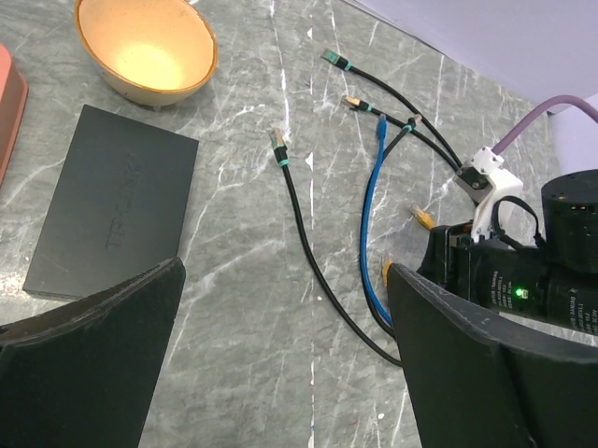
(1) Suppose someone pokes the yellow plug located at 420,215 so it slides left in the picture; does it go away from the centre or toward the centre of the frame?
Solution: toward the centre
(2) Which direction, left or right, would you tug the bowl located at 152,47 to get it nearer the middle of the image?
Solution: right
